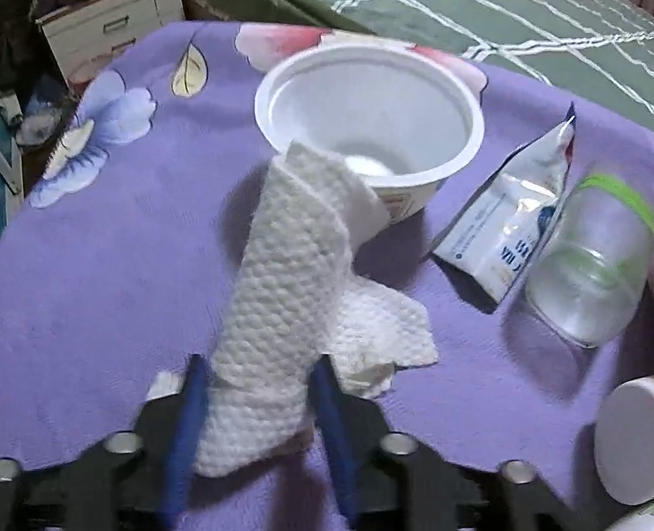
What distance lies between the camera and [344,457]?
75mm

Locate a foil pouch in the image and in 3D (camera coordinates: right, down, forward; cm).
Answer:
[512, 219], at (8.4, -2.0, 16.8)

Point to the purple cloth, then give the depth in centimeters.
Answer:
(103,285), 15.7 centimeters

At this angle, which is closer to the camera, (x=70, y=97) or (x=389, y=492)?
(x=389, y=492)

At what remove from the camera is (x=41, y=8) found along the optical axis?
100.3cm

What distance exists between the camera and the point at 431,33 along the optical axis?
67.3cm

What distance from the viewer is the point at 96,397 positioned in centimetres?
13.0

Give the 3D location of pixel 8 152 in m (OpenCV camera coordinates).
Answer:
(-1.203, -0.449, 1.163)

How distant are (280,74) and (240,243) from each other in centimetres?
7.8

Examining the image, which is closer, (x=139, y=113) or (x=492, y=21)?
(x=139, y=113)

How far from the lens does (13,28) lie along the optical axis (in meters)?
1.012

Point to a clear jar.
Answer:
[591,259]

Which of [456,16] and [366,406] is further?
[456,16]

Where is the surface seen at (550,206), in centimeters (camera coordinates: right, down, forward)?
(10.5, -2.7, 16.7)

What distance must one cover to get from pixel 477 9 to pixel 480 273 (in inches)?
36.66

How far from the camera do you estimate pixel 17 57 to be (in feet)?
3.540

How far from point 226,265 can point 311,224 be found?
2.96 inches

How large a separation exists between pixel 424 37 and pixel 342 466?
784 mm

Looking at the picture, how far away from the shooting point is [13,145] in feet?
4.021

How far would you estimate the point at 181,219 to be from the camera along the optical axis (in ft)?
0.586

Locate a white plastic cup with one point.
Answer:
[367,120]

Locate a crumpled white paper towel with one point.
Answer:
(282,311)
